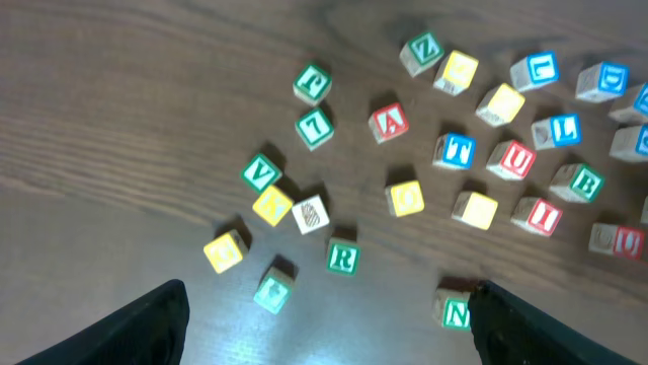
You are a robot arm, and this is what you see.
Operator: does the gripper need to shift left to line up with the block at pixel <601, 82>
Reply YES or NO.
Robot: NO
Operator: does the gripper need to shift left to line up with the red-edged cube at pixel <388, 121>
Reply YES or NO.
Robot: NO
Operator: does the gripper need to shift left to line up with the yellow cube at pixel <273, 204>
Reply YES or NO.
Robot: YES
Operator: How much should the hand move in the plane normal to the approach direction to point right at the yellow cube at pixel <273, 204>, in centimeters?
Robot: Go 5 cm to the left and 9 cm down.
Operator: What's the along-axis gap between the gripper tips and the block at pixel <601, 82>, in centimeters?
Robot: 29 cm or so.
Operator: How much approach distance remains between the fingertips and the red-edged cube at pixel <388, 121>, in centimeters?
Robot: 26 cm from the fingertips.
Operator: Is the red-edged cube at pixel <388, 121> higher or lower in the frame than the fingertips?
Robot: In the frame, the red-edged cube at pixel <388, 121> appears higher than the fingertips.
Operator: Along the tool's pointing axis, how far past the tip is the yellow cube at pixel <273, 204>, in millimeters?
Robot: Still 216 mm.
